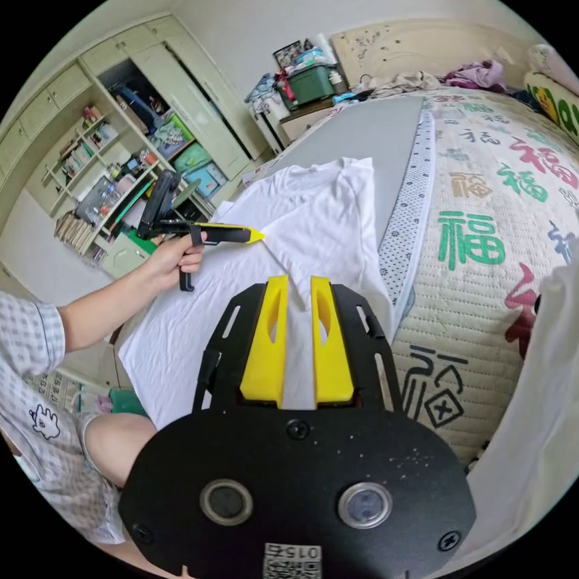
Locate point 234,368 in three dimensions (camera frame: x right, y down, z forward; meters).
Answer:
(-0.021, 0.030, 0.068)

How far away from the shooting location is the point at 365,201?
0.873 ft

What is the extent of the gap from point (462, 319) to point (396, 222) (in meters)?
0.17

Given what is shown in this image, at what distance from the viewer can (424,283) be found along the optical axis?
0.20 meters

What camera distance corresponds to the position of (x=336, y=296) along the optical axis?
9.7 cm

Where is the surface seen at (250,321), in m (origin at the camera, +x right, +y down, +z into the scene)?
(-0.018, 0.015, 0.086)

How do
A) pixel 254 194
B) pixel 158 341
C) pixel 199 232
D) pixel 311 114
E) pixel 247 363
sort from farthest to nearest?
pixel 311 114 > pixel 254 194 > pixel 158 341 > pixel 199 232 > pixel 247 363

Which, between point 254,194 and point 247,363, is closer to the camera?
point 247,363

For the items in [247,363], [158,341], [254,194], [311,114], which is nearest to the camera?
[247,363]

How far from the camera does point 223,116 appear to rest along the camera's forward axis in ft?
5.67

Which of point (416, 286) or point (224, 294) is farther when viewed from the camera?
point (224, 294)

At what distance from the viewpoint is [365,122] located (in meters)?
0.52

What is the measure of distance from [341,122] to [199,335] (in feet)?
3.22

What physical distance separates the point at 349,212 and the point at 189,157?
95.82 inches

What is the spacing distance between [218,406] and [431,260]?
0.861ft

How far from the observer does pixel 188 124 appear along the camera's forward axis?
1.52 m

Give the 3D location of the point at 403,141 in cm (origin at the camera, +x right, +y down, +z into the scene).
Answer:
(29.4, -38.3, 34.8)

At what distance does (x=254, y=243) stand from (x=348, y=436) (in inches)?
14.40

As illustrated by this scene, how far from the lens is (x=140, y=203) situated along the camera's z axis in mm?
1741

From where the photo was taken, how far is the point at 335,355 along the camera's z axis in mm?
71

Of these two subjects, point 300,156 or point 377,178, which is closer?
point 377,178

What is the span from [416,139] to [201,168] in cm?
241.8

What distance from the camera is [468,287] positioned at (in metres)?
0.16
